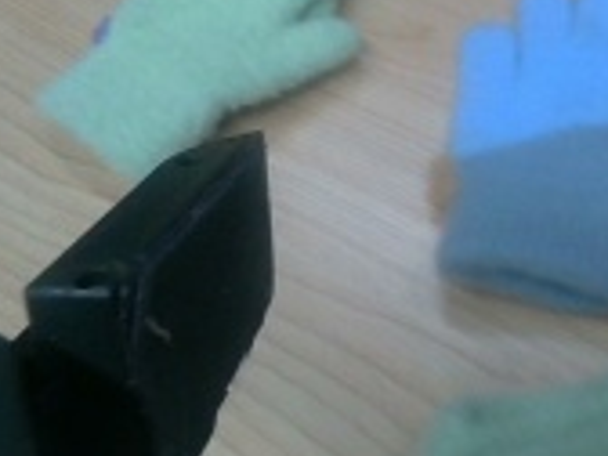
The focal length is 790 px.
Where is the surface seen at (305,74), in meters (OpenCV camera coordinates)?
(0.001, -0.051, 0.265)

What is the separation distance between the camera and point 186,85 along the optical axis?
260mm

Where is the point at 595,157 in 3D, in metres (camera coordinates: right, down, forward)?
(0.086, -0.020, 0.223)

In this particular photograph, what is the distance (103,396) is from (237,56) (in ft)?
0.666

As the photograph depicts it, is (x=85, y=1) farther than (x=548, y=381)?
Yes

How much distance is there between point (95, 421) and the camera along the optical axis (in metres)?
0.074

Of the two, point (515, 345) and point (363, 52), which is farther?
point (363, 52)

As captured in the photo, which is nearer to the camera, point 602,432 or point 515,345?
point 602,432

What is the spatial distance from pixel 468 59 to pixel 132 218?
0.204 m

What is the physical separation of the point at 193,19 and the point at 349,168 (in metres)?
0.076

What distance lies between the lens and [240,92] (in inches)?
10.17

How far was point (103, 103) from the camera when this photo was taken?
0.875 feet

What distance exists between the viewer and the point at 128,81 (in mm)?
269

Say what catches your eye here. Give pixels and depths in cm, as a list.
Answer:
- blue glove [573,139]: 22.9 cm

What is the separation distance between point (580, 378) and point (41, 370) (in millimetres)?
167

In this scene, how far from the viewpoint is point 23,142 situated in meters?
0.286

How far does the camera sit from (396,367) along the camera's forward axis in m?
0.220

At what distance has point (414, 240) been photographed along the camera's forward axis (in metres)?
0.238
